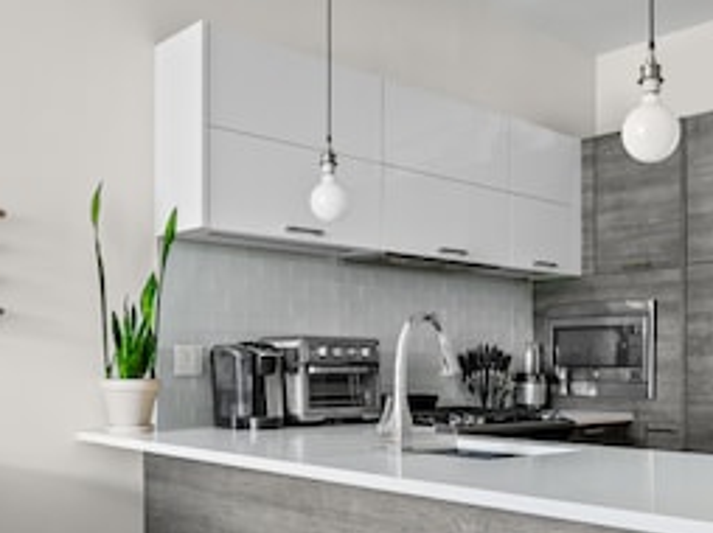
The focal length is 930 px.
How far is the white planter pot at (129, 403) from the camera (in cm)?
316.2
